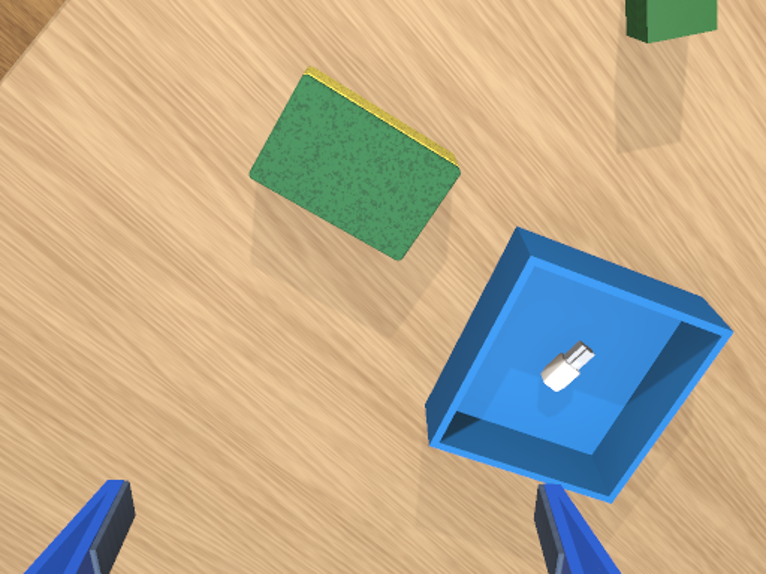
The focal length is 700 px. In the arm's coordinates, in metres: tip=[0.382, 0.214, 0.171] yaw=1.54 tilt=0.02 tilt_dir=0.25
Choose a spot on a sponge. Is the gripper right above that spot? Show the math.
Sponge: pixel (355, 165)
Spot straight below the gripper: (361, 166)
Offset right in the picture ≈ -0.003 m
Offset up in the picture ≈ 0.001 m
Picture right, in the arm's axes = (cos(yaw), sin(yaw)) = (cos(1.54), sin(1.54)) = (0.031, 1.000)
Picture up, in the arm's axes = (-sin(yaw), cos(yaw)) = (-1.000, 0.031)
Move = offset right · picture right + offset up · picture up = -0.003 · (0.031, 1.000) + 0.001 · (-1.000, 0.031) = (-0.001, -0.003) m
Target = tip + move = (0.382, 0.214) + (-0.001, -0.003) = (0.381, 0.211) m
Length of the move = √((-0.001)² + (-0.003)²) = 0.003 m
Lined up (within 0.02 m)? 0.003 < 0.02, so yes
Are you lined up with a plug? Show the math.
Plug: pixel (566, 366)
Spot straight below the gripper: (361, 166)
Offset right in the picture ≈ 0.130 m
Offset up in the picture ≈ -0.137 m
Picture right, in the arm's axes = (cos(yaw), sin(yaw)) = (cos(1.54), sin(1.54)) = (0.031, 1.000)
Picture up, in the arm's axes = (-sin(yaw), cos(yaw)) = (-1.000, 0.031)
Move = offset right · picture right + offset up · picture up = 0.130 · (0.031, 1.000) + (-0.137) · (-1.000, 0.031) = (0.141, 0.126) m
Target = tip + move = (0.382, 0.214) + (0.141, 0.126) = (0.523, 0.340) m
Length of the move = √(0.141² + 0.126²) = 0.189 m
Lined up (within 0.02 m)? 0.189 ≥ 0.02, so no
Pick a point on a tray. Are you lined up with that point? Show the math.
Tray: pixel (608, 389)
Spot straight below the gripper: (361, 166)
Offset right in the picture ≈ 0.166 m
Offset up in the picture ≈ -0.164 m
Picture right, in the arm's axes = (cos(yaw), sin(yaw)) = (cos(1.54), sin(1.54)) = (0.031, 1.000)
Picture up, in the arm's axes = (-sin(yaw), cos(yaw)) = (-1.000, 0.031)
Move = offset right · picture right + offset up · picture up = 0.166 · (0.031, 1.000) + (-0.164) · (-1.000, 0.031) = (0.169, 0.161) m
Target = tip + move = (0.382, 0.214) + (0.169, 0.161) = (0.551, 0.375) m
Length of the move = √(0.169² + 0.161²) = 0.233 m
Lined up (within 0.02 m)? 0.233 ≥ 0.02, so no
